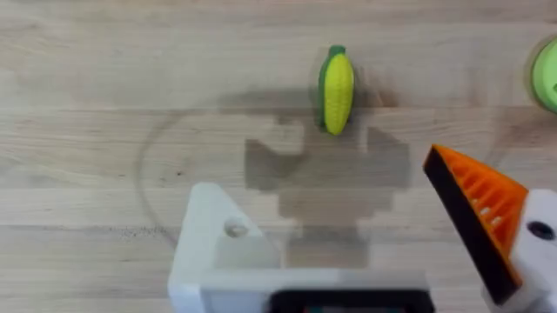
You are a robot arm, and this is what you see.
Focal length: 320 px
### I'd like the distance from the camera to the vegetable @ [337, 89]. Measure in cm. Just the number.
32.8

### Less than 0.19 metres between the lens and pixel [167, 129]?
No

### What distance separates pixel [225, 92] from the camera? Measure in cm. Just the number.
37.6

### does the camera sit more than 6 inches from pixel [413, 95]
Yes

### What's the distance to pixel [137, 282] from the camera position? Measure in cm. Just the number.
37.3

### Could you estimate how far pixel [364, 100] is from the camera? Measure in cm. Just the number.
37.0

